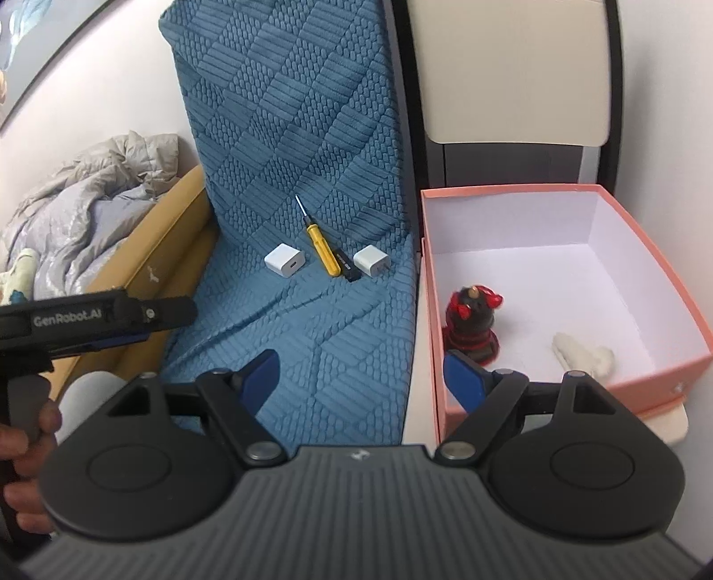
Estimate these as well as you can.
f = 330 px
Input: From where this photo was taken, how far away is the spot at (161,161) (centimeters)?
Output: Around 77.6 centimeters.
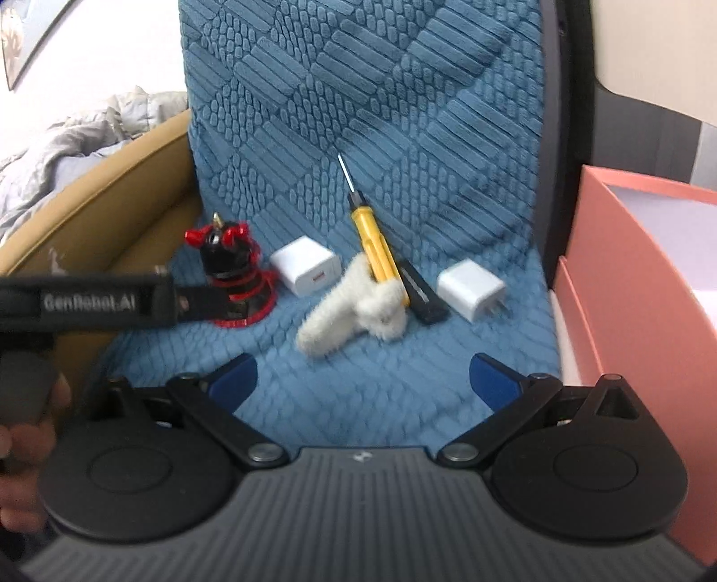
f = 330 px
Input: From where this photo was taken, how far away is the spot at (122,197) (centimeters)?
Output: Around 23.6 centimeters.
